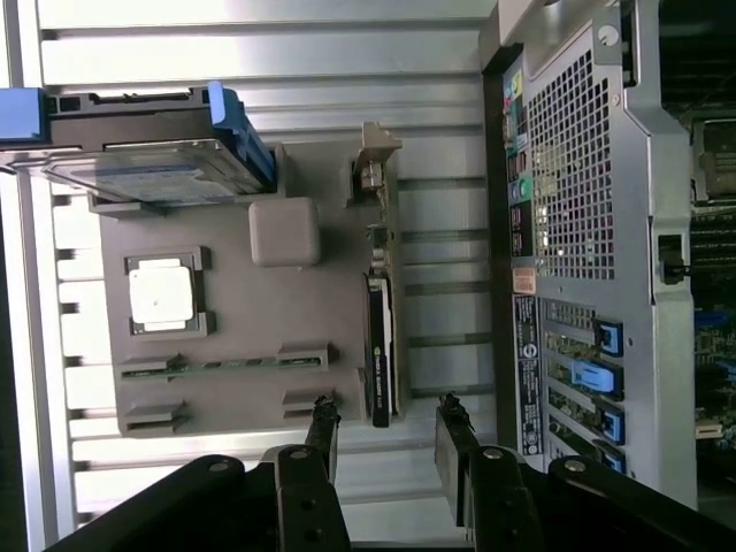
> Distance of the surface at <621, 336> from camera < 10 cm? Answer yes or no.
no
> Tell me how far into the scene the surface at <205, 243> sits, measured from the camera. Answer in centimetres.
Its depth is about 33.0 cm.
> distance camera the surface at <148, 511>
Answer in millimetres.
It's roughly 82 mm from the lens.
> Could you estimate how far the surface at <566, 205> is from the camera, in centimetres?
I'd say 24.7 cm.
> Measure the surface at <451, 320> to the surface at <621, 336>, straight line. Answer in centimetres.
Somewhere around 15.4 cm.
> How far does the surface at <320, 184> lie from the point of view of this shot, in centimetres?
It's about 33.4 cm away.
